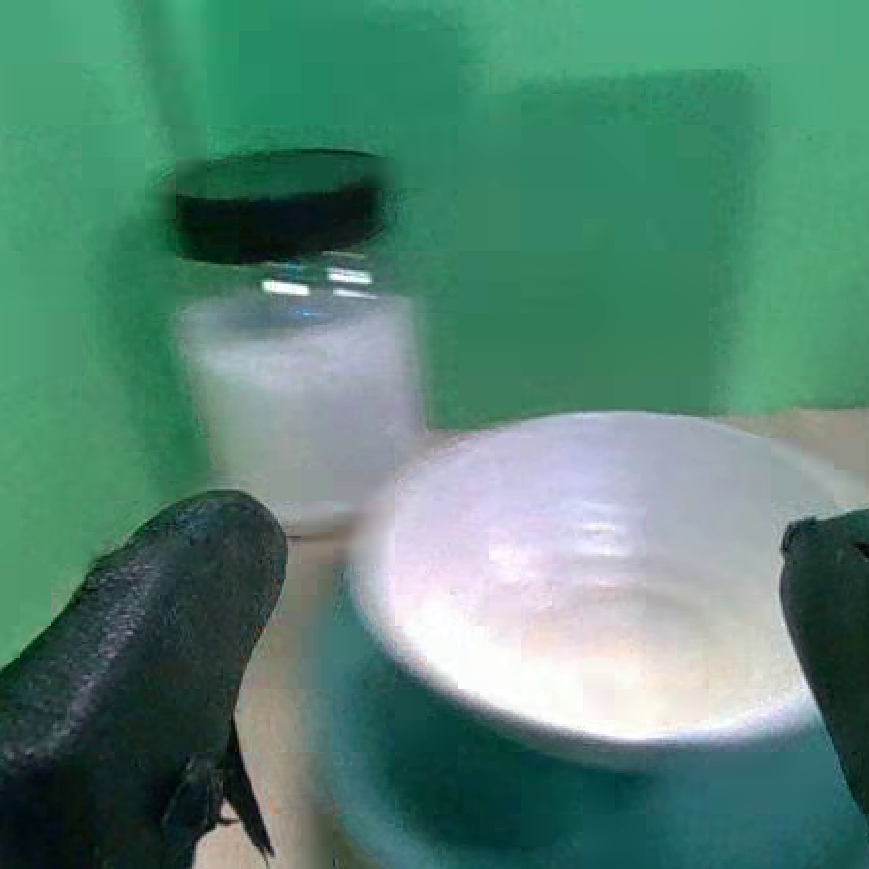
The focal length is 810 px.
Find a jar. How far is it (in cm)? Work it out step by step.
Position in the image: (298, 353)
Edge pixels: (185, 359), (411, 322)
Size in the image = √((411 − 185)² + (359 − 322)²) = 229 px
Real size ≈ 9.1 cm
Distance from the camera = focal length × real size ÷ size in the image = 810 × 9.1 ÷ 229 = 32.2 cm
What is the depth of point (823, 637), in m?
0.090
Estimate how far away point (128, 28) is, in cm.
32.4
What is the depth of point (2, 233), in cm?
26.3
